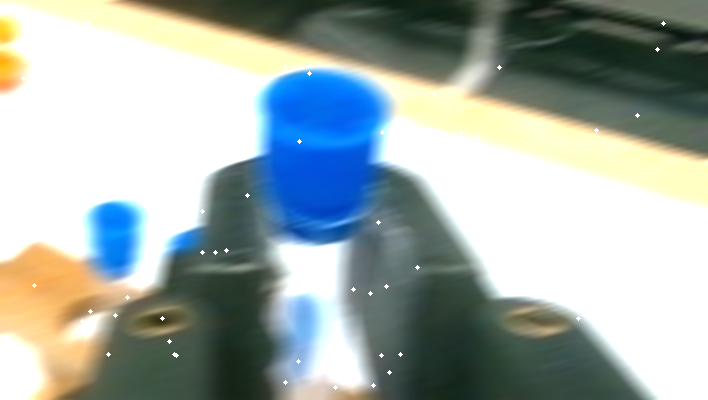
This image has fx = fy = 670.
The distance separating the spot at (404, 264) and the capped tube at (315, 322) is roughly 14 mm.
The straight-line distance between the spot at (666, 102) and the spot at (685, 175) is 1510 mm.
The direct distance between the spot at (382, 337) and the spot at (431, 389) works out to 8 mm.
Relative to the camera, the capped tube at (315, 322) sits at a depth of 85 mm.
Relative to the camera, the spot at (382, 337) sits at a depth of 85 mm.
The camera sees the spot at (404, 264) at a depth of 79 mm.
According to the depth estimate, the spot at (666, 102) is 1863 mm from the camera.
